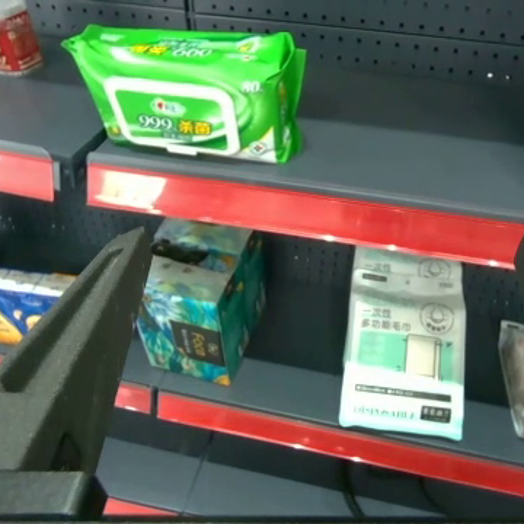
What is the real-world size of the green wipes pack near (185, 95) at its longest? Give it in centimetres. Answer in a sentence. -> The estimated length of the green wipes pack near (185, 95) is 17.9 cm.
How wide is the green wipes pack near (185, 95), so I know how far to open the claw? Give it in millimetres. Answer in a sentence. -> The true width of the green wipes pack near (185, 95) is 103 mm.
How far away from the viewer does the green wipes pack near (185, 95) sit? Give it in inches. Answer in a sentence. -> The green wipes pack near (185, 95) lies at roughly 15.1 in from the camera.
